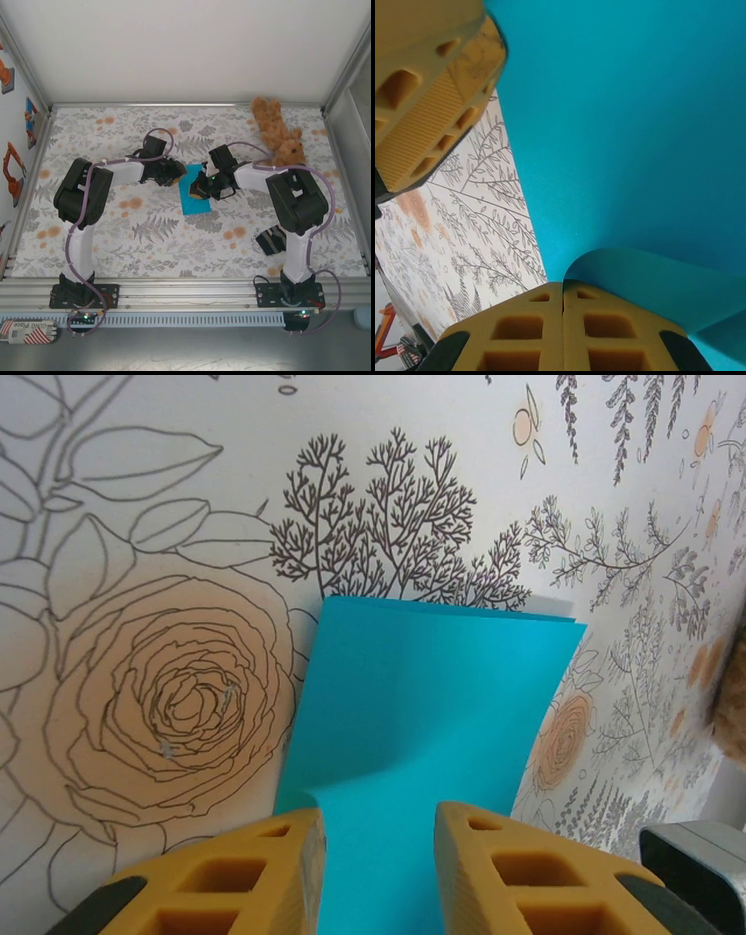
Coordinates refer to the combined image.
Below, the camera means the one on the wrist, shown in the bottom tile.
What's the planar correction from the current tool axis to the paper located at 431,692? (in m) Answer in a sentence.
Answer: To face the paper located at 431,692 head-on, the hand should translate 0.012 m to the right and 0.022 m up.
